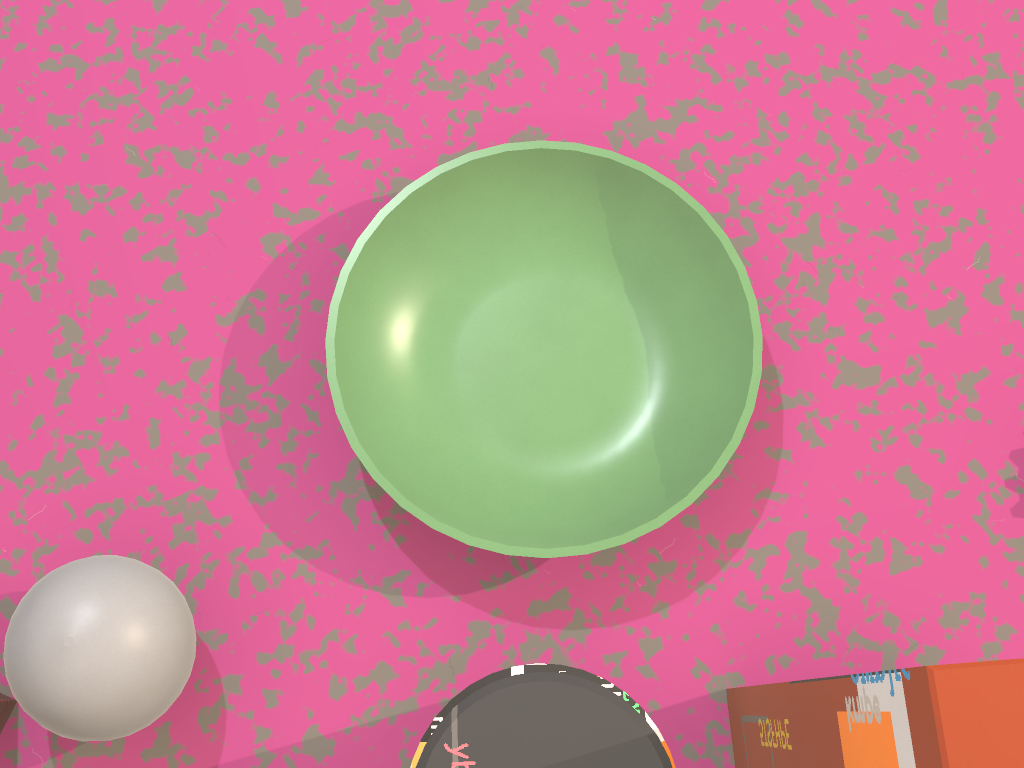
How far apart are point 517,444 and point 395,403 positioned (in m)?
0.044

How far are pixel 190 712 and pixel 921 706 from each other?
0.870ft

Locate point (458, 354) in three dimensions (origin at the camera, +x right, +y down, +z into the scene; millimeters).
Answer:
(-19, -10, 420)

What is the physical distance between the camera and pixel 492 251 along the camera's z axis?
0.428 metres

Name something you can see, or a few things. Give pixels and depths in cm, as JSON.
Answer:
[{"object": "bowl", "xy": [544, 349], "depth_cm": 42.0}]

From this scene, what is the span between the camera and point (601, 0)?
46.2cm

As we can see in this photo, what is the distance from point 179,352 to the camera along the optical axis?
425mm

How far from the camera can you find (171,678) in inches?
14.09

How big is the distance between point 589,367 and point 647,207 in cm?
6.0

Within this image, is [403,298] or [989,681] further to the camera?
[403,298]

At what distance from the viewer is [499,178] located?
419 mm

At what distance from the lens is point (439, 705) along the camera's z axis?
39.1cm

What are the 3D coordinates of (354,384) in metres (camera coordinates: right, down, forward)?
(-0.053, 0.000, 0.398)

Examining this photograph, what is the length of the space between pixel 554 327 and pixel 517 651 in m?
0.113

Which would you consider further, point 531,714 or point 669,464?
point 669,464

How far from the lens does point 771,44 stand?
1.496 feet

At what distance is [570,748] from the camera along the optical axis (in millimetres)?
246

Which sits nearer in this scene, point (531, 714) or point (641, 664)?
point (531, 714)
